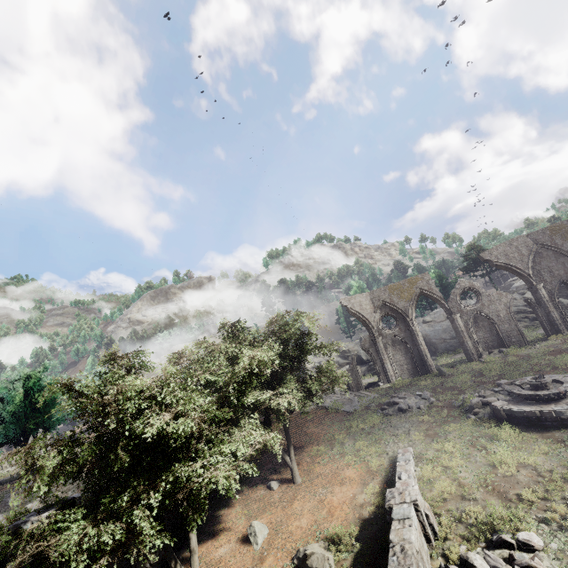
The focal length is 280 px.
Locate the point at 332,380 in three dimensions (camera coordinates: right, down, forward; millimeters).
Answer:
(2980, 5934, 17500)

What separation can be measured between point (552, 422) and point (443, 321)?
29.7m

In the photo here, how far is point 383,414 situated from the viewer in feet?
71.8

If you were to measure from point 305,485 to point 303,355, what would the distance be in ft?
23.5

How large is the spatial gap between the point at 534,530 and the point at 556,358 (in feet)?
56.1

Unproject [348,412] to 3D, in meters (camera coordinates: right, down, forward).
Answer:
(5.51, 10.99, 24.33)

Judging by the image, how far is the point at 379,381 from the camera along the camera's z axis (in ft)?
95.9

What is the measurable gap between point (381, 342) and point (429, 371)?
205 inches

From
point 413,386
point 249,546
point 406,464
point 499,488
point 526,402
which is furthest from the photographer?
point 413,386

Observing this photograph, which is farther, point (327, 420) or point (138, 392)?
point (327, 420)

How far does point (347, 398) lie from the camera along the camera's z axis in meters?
27.0

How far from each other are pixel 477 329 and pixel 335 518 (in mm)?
23299

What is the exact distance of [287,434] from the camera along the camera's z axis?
1720cm

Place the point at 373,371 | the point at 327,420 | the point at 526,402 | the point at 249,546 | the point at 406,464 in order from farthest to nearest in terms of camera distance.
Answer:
the point at 373,371, the point at 327,420, the point at 526,402, the point at 406,464, the point at 249,546

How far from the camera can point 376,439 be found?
18516mm

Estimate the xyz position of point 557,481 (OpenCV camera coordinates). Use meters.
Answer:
(10.85, 7.83, 11.26)

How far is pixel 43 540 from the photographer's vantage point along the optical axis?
816 centimetres

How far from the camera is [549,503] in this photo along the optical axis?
34.3 ft

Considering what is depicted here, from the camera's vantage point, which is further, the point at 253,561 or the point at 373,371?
the point at 373,371

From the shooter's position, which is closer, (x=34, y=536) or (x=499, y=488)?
(x=34, y=536)

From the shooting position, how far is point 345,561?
35.5 feet

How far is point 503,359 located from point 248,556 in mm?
24455

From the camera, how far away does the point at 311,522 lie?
13.3m
